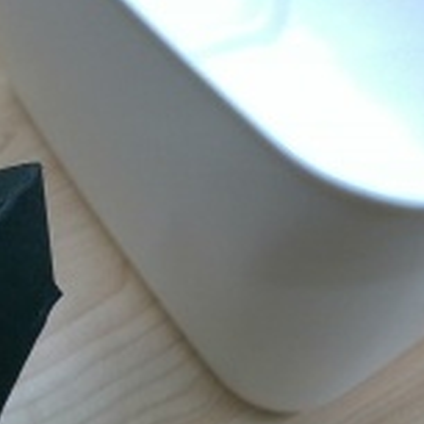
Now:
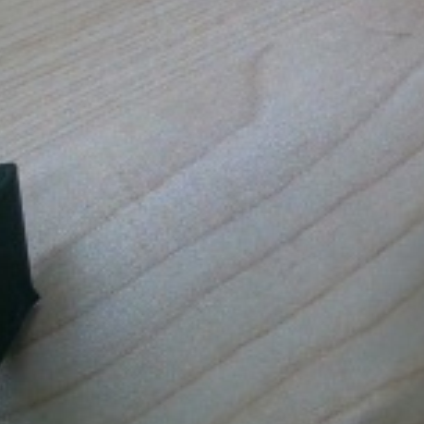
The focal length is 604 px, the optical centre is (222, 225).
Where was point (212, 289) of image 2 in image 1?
[97, 362]
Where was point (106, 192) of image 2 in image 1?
[54, 320]
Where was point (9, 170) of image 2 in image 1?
on the gripper
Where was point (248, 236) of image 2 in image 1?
[115, 340]
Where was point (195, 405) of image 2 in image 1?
[86, 410]
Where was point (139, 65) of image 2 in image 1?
[73, 261]
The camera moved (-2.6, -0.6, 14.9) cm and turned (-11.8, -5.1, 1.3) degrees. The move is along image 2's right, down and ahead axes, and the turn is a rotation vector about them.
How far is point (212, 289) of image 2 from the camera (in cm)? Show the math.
Match in image 1: (97, 362)
Lens distortion: small
With the camera's turn undone = (97, 362) rotated by (11.8, 5.1, -1.3) degrees = (156, 236)
Shift in x = 156 − 212 = -56 px
Pixels from centre = 156 − 222 = -66 px
Depth = (focal length × move right − pixels from centre × move ahead) ÷ shift = (604 × (-2.6) − (-66) × 14.9) ÷ (-56) = (-1570.4 − (-983.4)) ÷ (-56) = -587 ÷ (-56) = 10.5 cm
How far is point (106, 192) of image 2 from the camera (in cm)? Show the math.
Match in image 1: (54, 320)
Lens distortion: small
With the camera's turn undone = (54, 320) rotated by (11.8, 5.1, -1.3) degrees = (113, 197)
Shift in x = 113 − 106 = 7 px, too small to triangulate
Depth by eye ≈ 11.1 cm
